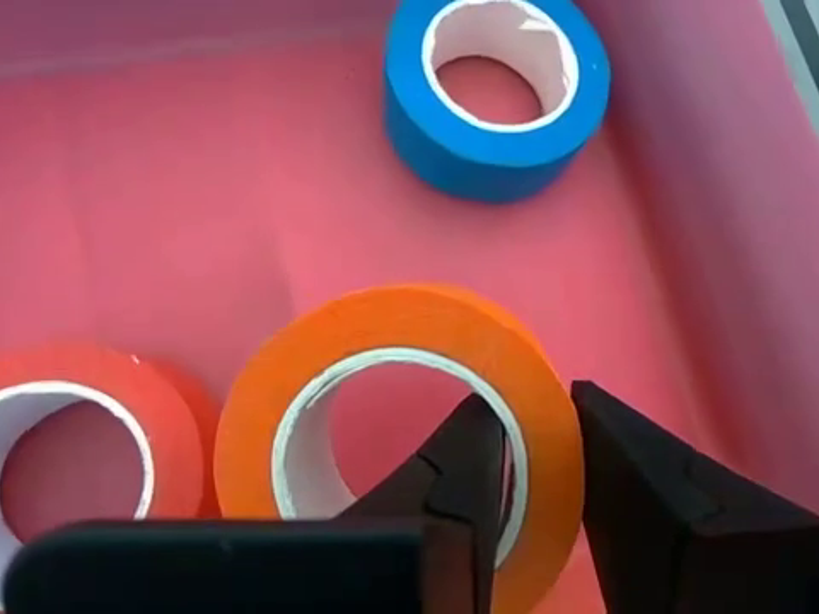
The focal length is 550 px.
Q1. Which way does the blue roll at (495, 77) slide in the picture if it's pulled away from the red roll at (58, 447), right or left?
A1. right

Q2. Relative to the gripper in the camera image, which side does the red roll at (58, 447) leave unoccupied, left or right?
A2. right

